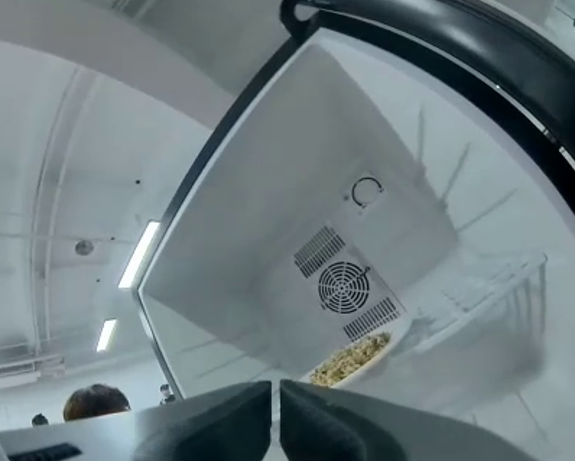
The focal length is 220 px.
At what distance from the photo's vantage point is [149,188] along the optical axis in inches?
97.26

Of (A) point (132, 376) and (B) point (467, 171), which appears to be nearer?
(B) point (467, 171)

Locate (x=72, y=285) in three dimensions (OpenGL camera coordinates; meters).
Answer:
(-3.247, -0.658, -2.375)

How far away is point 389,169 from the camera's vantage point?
0.965 ft

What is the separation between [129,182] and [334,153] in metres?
2.777

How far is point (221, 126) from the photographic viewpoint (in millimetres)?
198

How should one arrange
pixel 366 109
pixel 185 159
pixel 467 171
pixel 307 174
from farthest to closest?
1. pixel 185 159
2. pixel 307 174
3. pixel 366 109
4. pixel 467 171

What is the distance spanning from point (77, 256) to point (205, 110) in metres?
2.853

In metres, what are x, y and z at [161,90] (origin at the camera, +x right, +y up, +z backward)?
(-0.517, 0.622, -0.805)

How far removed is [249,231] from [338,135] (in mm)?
172

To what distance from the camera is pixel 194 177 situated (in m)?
0.210

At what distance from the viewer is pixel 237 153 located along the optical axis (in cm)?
20.6

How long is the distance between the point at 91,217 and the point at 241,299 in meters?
2.892

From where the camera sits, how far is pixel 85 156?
5.671 ft

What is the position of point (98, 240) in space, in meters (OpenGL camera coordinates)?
(-2.500, -0.018, -2.356)

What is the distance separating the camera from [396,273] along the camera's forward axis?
11.23 inches

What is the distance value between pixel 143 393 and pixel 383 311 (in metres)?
5.581

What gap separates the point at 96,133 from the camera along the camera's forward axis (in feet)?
5.509

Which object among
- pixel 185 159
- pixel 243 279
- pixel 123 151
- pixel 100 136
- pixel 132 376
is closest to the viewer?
pixel 243 279

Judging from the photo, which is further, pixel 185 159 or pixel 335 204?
pixel 185 159

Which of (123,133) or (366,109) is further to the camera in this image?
(123,133)

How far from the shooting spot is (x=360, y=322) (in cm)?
29.8

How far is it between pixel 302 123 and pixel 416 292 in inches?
9.97
